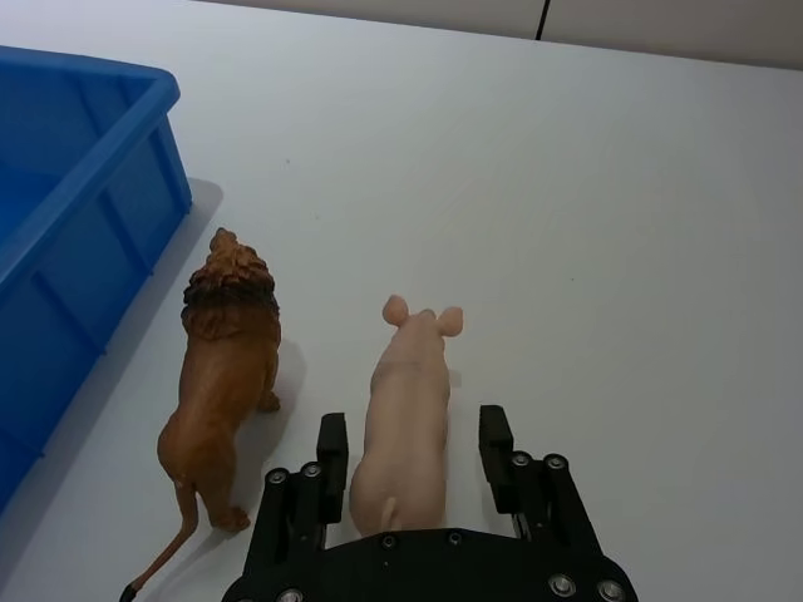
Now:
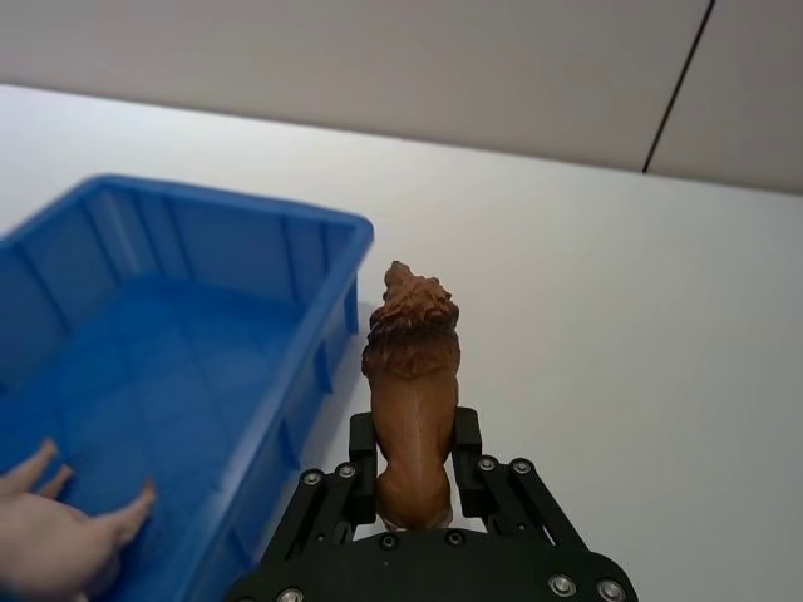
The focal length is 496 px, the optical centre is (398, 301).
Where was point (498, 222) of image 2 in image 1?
[368, 95]
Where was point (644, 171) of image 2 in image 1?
[537, 38]
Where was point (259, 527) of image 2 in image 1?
[43, 413]
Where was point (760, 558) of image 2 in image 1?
[587, 404]
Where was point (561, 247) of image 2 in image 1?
[433, 118]
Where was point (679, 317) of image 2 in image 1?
[547, 184]
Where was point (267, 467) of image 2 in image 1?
[35, 345]
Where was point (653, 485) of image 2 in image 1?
[493, 346]
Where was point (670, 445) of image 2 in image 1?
[517, 307]
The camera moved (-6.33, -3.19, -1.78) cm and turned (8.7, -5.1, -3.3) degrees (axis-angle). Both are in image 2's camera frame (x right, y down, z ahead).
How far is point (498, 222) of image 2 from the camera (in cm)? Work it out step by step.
Same point in image 1: (368, 95)
Lens distortion: small
Corrected for the turn = (368, 95) rotated by (-8.7, 5.1, 3.3) degrees = (422, 179)
Disparity in x = 422 − 498 = -76 px
Pixels from centre = 422 − 398 = 24 px
Depth = (focal length × move right − pixels from centre × move ahead) / disparity = (496 × (-6.33) − 24 × (-1.78)) / (-76) = (-3139.68 − (-42.72)) / (-76) = -3096.96 / (-76) = 40.7 cm
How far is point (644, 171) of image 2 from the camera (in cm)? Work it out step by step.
Same point in image 1: (537, 38)
Lens distortion: small
Corrected for the turn = (537, 38) rotated by (-8.7, 5.1, 3.3) degrees = (588, 131)
Disparity in x = 588 − 644 = -56 px
Pixels from centre = 588 − 398 = 190 px
Depth = (focal length × move right − pixels from centre × move ahead) / disparity = (496 × (-6.33) − 190 × (-1.78)) / (-56) = (-3139.68 − (-338.2)) / (-56) = -2801.48 / (-56) = 50.0 cm
